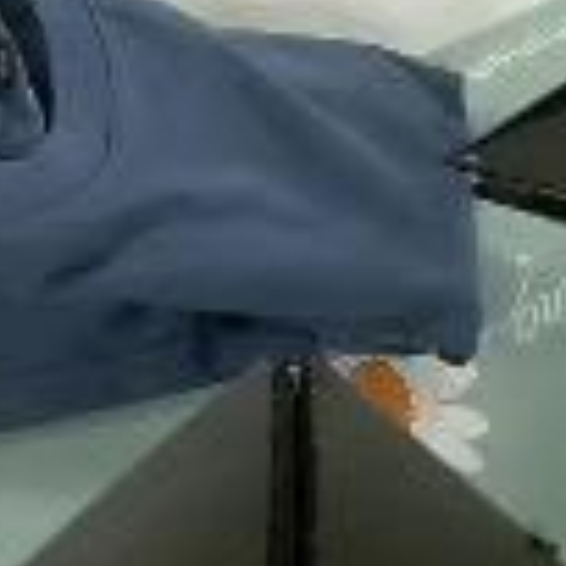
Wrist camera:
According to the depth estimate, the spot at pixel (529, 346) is 62.7 centimetres from the camera.
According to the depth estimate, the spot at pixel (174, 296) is 48.7 centimetres from the camera.
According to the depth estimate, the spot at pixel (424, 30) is 64.2 centimetres from the camera.
